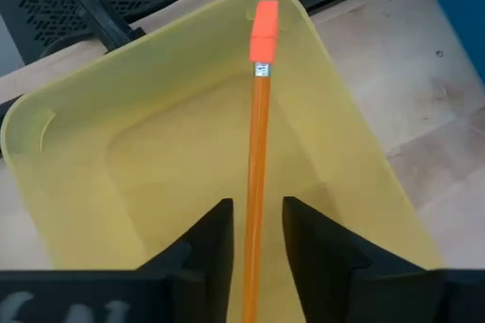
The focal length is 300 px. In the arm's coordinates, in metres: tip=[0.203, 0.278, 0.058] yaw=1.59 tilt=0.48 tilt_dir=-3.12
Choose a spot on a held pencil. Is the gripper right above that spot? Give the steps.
Held pencil: at (256, 165)
Spot straight below the gripper: (254, 209)
Offset right in the picture ≈ 0.001 m
Offset up in the picture ≈ 0.018 m
Picture right, in the arm's axes = (cos(yaw), sin(yaw)) = (cos(1.59), sin(1.59)) = (-0.019, 1.000)
Picture up, in the arm's axes = (-sin(yaw), cos(yaw)) = (-1.000, -0.019)
Move = offset right × picture right + offset up × picture up = 0.001 × (-0.019, 1.000) + 0.018 × (-1.000, -0.019) = (-0.018, 0.001) m
Target = tip + move = (0.203, 0.278) + (-0.018, 0.001) = (0.185, 0.279) m
Length of the move = √((-0.018)² + 0.001²) = 0.018 m
Lined up (within 0.02 m)? 0.018 < 0.02, so yes
